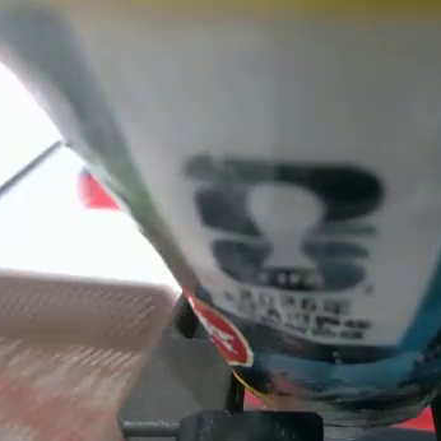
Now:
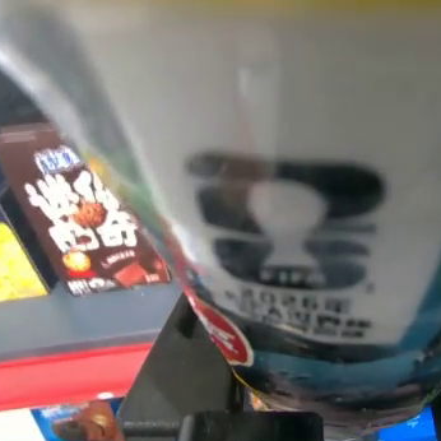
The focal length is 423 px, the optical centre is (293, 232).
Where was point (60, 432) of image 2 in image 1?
hidden
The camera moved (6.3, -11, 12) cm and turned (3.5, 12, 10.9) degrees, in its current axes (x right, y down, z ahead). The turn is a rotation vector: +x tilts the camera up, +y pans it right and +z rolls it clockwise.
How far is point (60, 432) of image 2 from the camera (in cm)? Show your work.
In image 1: hidden, so can't triangulate
Depth by eye ≈ 63.0 cm
